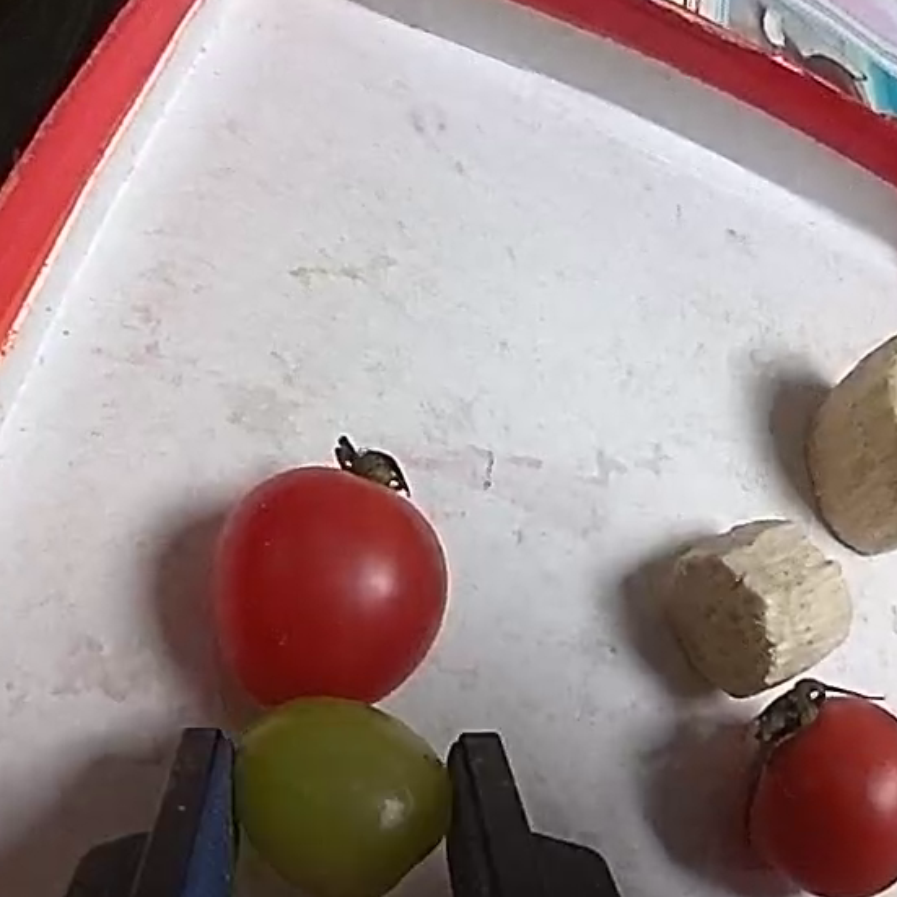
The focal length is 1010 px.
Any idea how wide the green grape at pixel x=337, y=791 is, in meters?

Roughly 0.023 meters.

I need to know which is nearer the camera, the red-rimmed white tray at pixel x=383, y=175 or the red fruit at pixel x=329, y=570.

The red fruit is closest.

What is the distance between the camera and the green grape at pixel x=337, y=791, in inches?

4.4 inches or so.

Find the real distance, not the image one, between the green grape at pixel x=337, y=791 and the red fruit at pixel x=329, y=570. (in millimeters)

Straight line: 27 millimeters.

